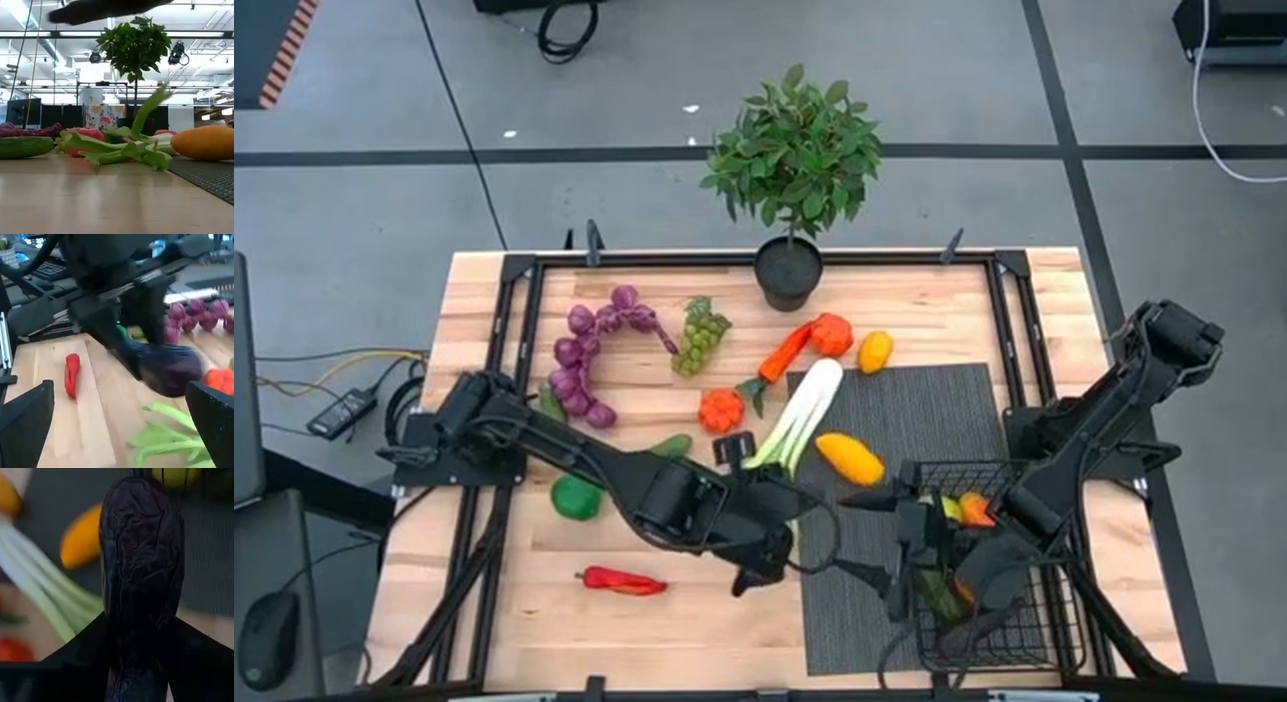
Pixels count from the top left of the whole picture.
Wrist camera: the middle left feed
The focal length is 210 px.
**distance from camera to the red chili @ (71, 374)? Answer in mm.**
450 millimetres

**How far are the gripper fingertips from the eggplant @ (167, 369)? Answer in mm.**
52 millimetres

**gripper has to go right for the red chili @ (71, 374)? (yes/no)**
No

